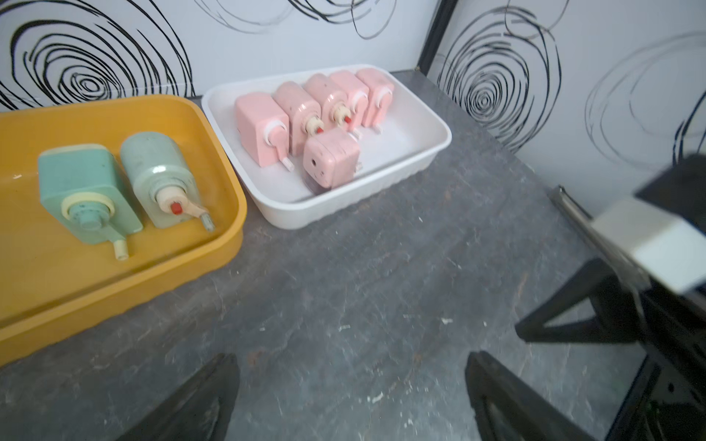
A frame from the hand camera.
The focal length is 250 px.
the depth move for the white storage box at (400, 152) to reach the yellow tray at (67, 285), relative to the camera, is closer
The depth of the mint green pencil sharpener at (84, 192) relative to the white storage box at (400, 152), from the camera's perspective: closer.
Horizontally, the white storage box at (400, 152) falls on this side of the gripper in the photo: right
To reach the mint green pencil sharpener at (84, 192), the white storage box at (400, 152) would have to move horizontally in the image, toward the left.
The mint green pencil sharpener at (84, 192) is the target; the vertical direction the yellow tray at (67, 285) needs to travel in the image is up.
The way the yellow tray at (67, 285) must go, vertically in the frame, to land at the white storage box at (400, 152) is up.
